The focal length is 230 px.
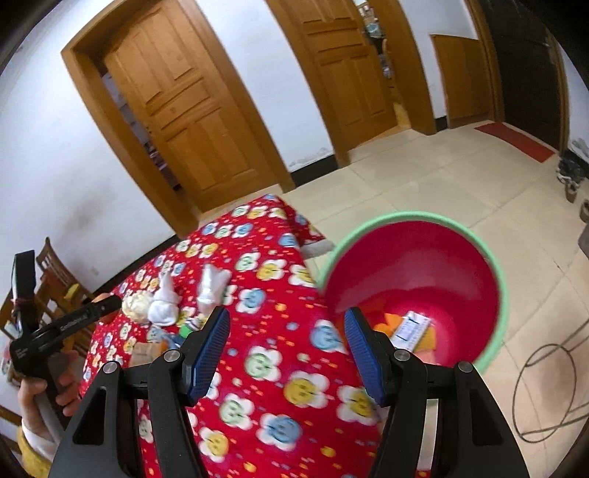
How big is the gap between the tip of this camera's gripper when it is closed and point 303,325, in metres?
0.097

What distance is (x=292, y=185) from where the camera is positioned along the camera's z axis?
158.3 centimetres

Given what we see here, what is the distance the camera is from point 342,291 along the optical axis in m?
0.332

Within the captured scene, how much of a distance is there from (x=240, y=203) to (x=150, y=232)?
2.563 ft

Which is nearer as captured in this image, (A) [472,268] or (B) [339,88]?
(A) [472,268]

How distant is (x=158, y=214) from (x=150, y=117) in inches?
31.88

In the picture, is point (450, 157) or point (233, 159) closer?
point (450, 157)

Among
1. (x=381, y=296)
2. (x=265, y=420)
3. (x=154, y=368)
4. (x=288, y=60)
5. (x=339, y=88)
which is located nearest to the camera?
(x=154, y=368)

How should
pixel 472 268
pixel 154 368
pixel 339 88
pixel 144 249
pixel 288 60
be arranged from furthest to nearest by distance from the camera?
pixel 144 249 > pixel 339 88 > pixel 288 60 > pixel 472 268 > pixel 154 368

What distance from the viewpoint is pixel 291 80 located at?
1105 millimetres

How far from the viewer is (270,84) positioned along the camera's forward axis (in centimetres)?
110.3

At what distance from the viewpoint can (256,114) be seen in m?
1.218

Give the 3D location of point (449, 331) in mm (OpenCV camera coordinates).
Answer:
(306, 152, 336)

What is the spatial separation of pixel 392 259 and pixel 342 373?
0.717 ft

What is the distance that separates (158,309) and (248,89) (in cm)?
133.7

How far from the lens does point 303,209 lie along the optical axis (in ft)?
4.559

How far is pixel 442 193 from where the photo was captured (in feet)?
3.293

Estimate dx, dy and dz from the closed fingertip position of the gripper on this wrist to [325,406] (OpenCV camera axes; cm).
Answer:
(2.9, 9.0, 2.4)

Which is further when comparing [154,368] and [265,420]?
[265,420]

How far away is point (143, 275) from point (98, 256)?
1.788 meters

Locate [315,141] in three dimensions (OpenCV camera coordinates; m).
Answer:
(0.174, -0.747, 1.410)

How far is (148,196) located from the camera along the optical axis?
138.2cm

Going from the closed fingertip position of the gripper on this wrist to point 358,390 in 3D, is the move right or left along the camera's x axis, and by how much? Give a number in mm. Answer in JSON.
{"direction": "right", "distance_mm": 56}

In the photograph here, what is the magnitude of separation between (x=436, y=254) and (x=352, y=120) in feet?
5.688

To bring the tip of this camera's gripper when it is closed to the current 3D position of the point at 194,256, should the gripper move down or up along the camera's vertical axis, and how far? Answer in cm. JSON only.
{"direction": "up", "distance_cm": 2.8}

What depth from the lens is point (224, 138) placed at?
148.2cm

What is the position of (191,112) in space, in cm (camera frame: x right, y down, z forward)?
(-71.8, -101.9, 132.5)
